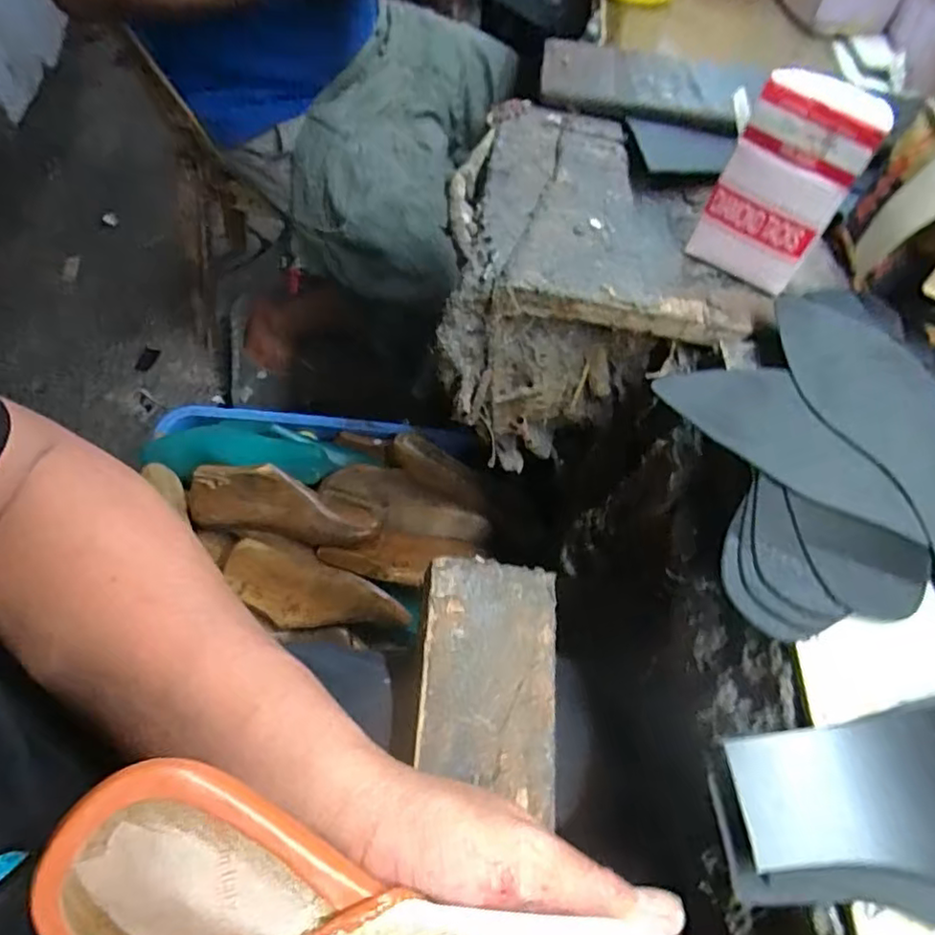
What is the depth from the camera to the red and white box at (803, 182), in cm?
40.4
